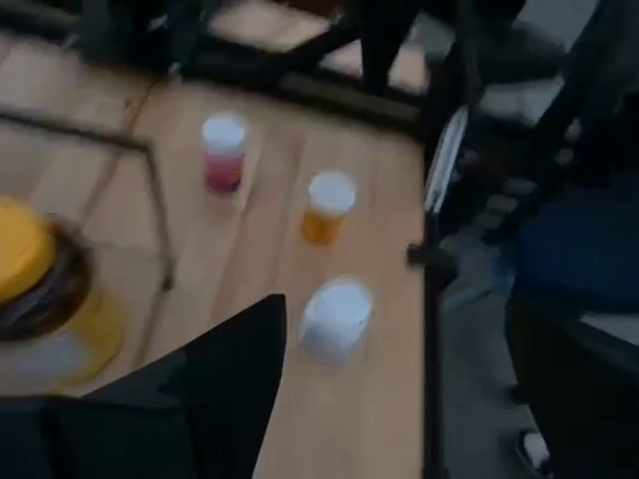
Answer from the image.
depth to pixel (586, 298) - 0.817 metres
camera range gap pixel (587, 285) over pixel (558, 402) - 0.733 metres
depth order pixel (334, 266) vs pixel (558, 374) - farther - pixel (334, 266)
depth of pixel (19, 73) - 0.484 metres
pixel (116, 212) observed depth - 0.422 metres
